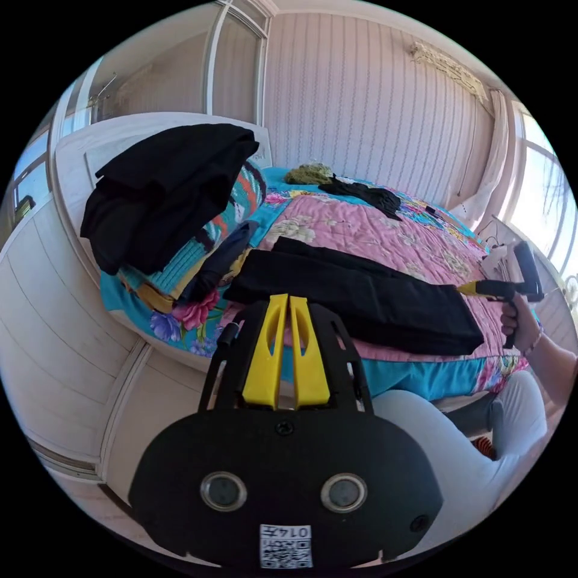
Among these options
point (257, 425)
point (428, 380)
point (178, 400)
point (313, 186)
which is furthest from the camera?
point (313, 186)

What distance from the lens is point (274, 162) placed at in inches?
65.14

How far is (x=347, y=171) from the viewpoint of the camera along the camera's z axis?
5.166 ft

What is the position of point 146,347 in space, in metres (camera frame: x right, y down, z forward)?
(-0.782, 0.279, 0.683)

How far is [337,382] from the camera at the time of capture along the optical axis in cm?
6.6

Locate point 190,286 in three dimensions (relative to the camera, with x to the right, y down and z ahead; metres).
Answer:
(-0.201, -0.017, 0.302)

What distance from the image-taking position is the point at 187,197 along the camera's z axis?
0.173 metres

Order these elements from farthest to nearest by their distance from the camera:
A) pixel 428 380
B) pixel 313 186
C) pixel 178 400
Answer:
1. pixel 313 186
2. pixel 178 400
3. pixel 428 380

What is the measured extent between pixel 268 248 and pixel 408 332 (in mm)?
362

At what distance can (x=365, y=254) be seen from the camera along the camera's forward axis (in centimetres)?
43.8

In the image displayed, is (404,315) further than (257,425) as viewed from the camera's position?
Yes

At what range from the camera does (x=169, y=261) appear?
19.7cm

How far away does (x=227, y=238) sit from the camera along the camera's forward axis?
0.397 m

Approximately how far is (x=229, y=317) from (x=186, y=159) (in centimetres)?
25.7

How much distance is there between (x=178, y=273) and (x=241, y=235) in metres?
0.253

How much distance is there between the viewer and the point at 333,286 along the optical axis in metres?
0.289

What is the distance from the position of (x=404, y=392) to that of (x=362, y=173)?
2113 millimetres

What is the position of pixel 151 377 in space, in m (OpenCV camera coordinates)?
(-0.713, 0.417, 0.622)

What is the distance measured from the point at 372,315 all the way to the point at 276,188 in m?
1.028

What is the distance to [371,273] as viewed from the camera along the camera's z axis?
0.357m

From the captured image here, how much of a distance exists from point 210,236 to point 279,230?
1.019 ft

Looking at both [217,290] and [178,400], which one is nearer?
[217,290]
